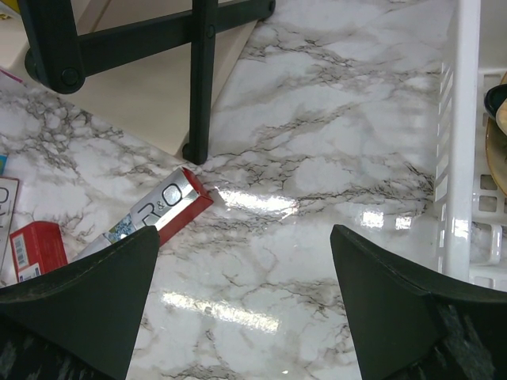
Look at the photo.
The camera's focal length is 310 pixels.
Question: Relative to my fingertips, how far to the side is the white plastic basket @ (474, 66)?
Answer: I'd say 5.5 inches to the right.

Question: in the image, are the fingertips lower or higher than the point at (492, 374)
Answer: The fingertips are higher in the image.

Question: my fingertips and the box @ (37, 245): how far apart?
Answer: 15.3 inches from the fingertips.

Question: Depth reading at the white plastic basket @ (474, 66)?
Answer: 7.3 inches, roughly.

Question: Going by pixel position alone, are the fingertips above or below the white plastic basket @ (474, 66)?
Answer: The fingertips appear below the white plastic basket @ (474, 66) in the 2D image.

